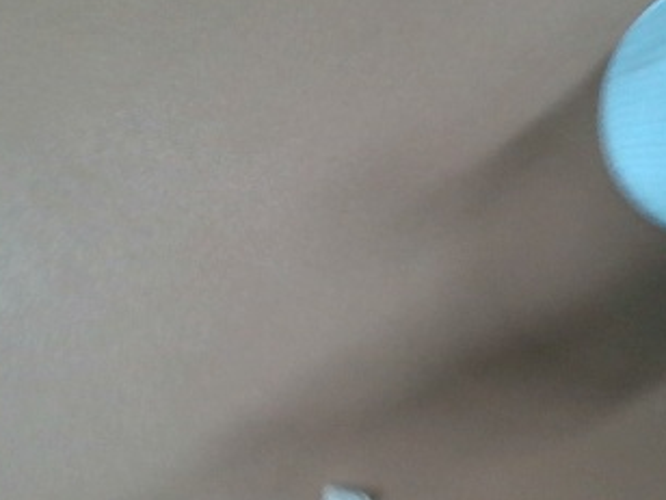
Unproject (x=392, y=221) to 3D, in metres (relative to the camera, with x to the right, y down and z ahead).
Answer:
(0.019, -0.008, 0.259)

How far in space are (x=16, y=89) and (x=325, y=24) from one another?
9.6 centimetres

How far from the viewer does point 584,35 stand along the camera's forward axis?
25.1 cm

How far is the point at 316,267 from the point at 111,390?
0.08 m

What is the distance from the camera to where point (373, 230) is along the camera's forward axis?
10.21 inches

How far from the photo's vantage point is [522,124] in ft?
0.83

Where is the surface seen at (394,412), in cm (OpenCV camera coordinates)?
(2.0, 5.2, 26.3)

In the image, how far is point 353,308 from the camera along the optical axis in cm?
26.1

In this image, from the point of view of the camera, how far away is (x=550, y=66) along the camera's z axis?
0.827ft

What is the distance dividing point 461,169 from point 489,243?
0.02 m

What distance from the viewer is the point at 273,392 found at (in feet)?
0.87

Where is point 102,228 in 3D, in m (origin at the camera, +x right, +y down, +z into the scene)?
(-0.071, -0.006, 0.264)

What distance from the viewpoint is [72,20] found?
0.853ft

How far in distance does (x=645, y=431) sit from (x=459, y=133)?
11.2 centimetres

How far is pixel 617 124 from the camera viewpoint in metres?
0.24

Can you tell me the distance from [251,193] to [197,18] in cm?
5.4

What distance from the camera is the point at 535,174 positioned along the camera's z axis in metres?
0.26

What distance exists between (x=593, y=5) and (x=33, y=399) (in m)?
0.21
